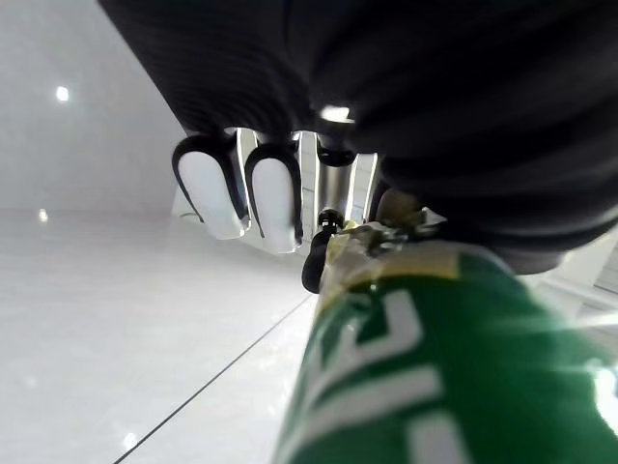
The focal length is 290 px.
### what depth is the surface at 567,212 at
63 mm

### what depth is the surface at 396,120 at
63 mm

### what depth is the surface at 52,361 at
542 mm

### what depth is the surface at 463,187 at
67 mm

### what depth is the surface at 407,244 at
82 mm

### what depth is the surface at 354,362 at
62 mm

